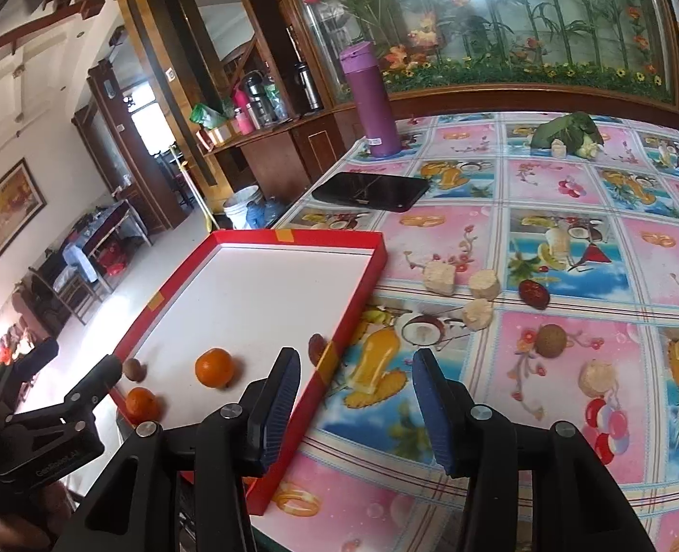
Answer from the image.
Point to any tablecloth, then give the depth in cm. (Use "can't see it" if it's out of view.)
(572, 227), 23 cm
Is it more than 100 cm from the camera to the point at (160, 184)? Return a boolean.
True
